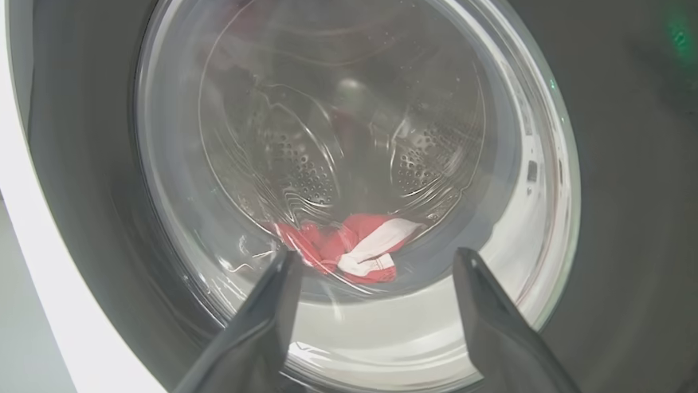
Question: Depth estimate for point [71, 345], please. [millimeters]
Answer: about 432 millimeters

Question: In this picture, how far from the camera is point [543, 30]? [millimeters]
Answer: about 271 millimeters

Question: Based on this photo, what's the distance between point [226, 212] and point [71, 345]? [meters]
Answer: about 0.238 meters

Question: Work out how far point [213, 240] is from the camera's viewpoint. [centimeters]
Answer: about 39.7 centimeters

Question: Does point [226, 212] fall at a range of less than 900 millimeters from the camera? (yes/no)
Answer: yes

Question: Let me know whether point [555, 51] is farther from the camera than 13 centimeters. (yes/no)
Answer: yes

